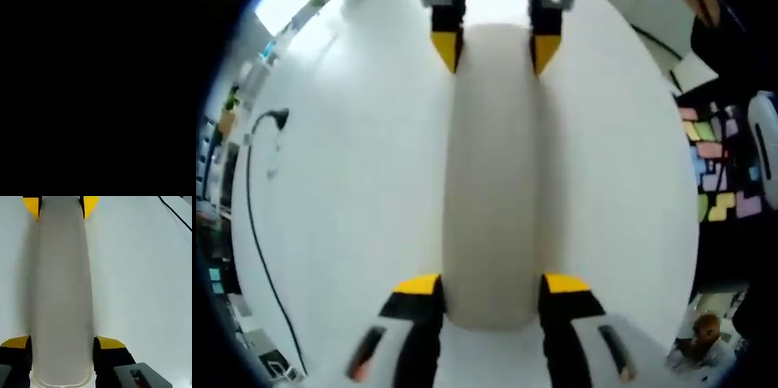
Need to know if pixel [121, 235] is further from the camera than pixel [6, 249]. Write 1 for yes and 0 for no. 1
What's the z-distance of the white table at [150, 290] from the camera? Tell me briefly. The white table at [150, 290] sits about 0.157 m away.
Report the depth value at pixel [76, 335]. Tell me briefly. 0.088 m from the camera.
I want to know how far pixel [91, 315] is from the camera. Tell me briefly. About 0.097 m from the camera.
